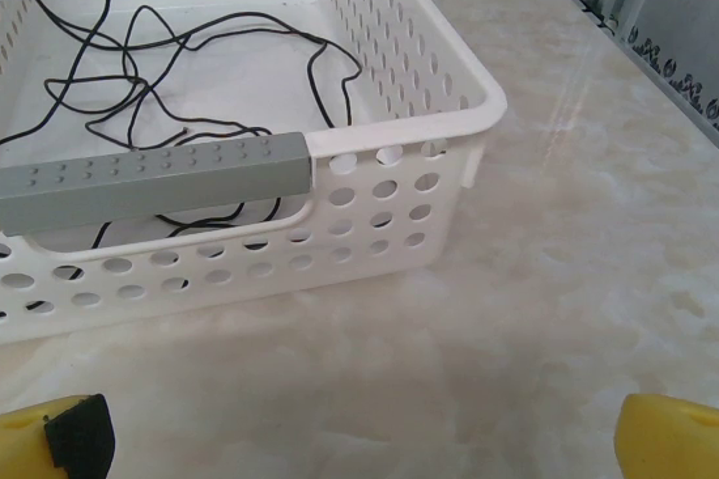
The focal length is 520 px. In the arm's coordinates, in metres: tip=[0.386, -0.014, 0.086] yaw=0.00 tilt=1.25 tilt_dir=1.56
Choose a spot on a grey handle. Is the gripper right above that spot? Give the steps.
Grey handle: at (140, 176)
Going straight down, the gripper lands: below the picture
Error right in the picture ≈ -0.056 m
Error up in the picture ≈ 0.059 m
Picture right, in the arm's axes = (cos(yaw), sin(yaw)) = (cos(0.00), sin(0.00)) = (1.000, 0.000)
Picture up, in the arm's axes = (-sin(yaw), cos(yaw)) = (0.000, 1.000)
Move = error right * picture right + error up * picture up = -0.056 * (1.000, 0.000) + 0.059 * (0.000, 1.000) = (-0.056, 0.059) m
Target = tip + move = (0.386, -0.014) + (-0.056, 0.059) = (0.330, 0.045) m
Length of the move = sqrt((-0.056)^2 + 0.059^2) = 0.081 m
Lined up (within 0.02 m)? 0.081 >= 0.02, so no
